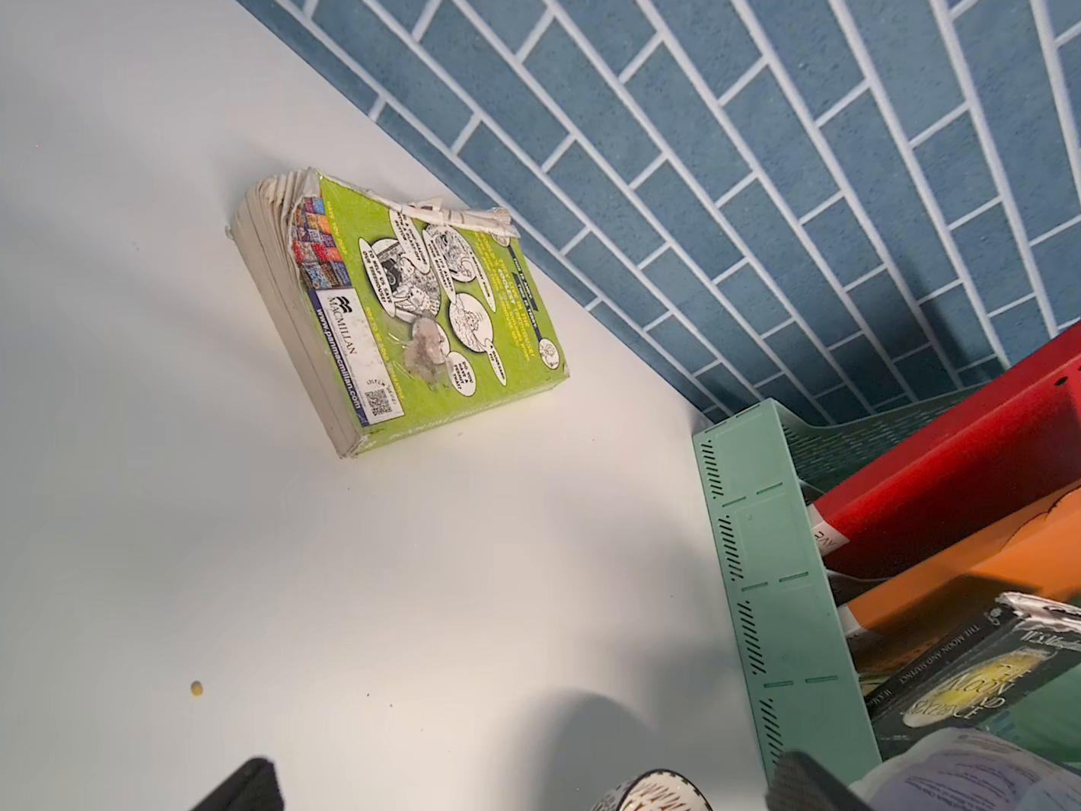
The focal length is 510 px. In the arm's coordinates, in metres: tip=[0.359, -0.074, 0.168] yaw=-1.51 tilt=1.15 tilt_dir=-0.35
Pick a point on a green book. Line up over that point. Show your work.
Green book: at (412, 320)
Spot straight below the gripper: (256, 777)
Gap right in the image ~ 0.018 m
Gap up in the image ~ 0.202 m
Image right, in the arm's axes = (cos(yaw), sin(yaw)) = (cos(-1.51), sin(-1.51)) = (0.061, -0.998)
Image up, in the arm's axes = (-sin(yaw), cos(yaw)) = (0.998, 0.061)
Move = gap right * image right + gap up * image up = 0.018 * (0.061, -0.998) + 0.202 * (0.998, 0.061) = (0.203, -0.006) m
New position = tip + move = (0.359, -0.074) + (0.203, -0.006) = (0.562, -0.080) m
Distance to move = sqrt(0.203**2 + (-0.006)**2) = 0.203 m
Lined up already (within 0.02 m)? 0.203 >= 0.02, so no
